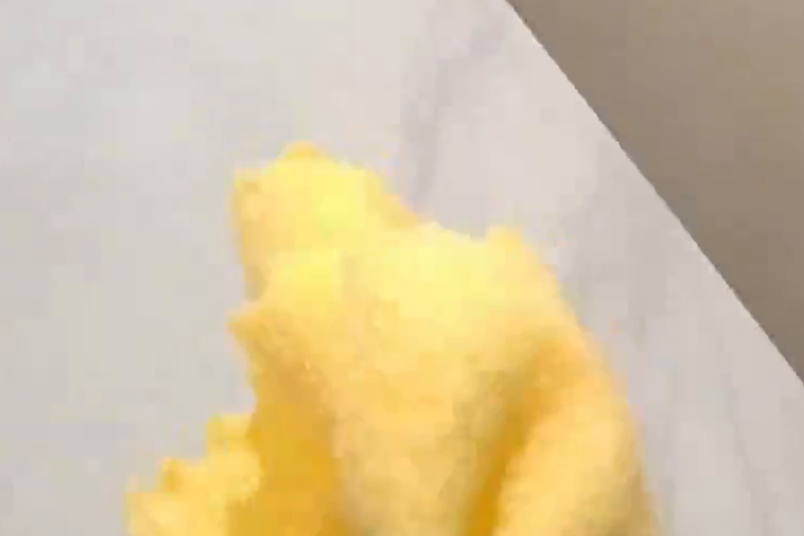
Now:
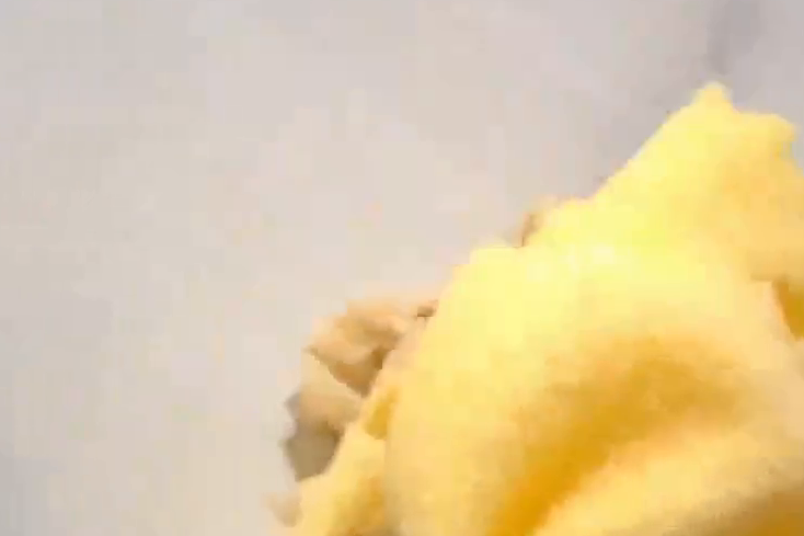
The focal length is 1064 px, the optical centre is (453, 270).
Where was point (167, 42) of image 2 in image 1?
out of view
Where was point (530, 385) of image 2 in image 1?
moved
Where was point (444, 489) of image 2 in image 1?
moved
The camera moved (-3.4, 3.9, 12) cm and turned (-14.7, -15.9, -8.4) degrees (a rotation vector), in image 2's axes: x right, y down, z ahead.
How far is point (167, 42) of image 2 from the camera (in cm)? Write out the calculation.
Same point in image 1: out of view, so can't triangulate
Estimated depth ≈ 13.9 cm
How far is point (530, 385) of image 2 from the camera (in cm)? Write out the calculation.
Same point in image 1: it moved, so can't triangulate
Estimated depth ≈ 9.9 cm
